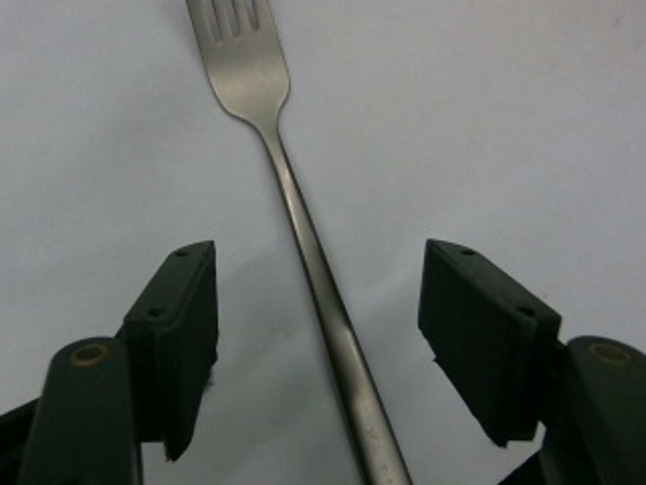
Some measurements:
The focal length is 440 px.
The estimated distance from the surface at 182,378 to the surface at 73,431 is 2.0 cm.
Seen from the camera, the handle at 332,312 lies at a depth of 12.9 cm.
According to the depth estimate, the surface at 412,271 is 13.4 cm from the camera.
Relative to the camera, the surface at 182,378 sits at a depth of 6.9 cm.
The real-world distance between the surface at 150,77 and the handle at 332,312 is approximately 8.8 cm.
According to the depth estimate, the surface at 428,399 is 13.3 cm from the camera.
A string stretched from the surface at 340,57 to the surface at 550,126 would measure 6.9 cm.
